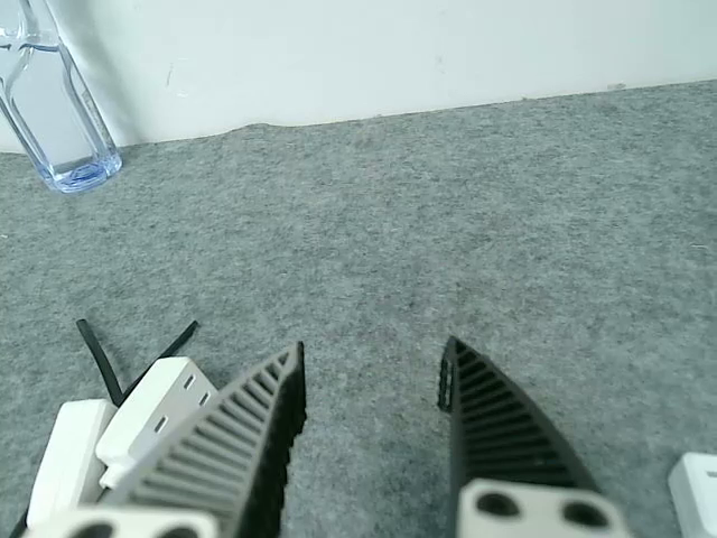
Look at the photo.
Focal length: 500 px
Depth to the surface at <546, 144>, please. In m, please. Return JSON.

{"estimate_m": 0.374}

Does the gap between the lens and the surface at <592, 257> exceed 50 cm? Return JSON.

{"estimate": false}

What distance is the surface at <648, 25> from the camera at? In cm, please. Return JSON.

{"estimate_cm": 38.7}

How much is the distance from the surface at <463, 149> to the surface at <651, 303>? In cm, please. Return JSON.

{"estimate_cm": 18.0}

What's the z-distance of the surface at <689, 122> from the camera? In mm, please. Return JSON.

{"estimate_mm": 376}

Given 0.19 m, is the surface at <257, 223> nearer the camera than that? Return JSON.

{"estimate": false}

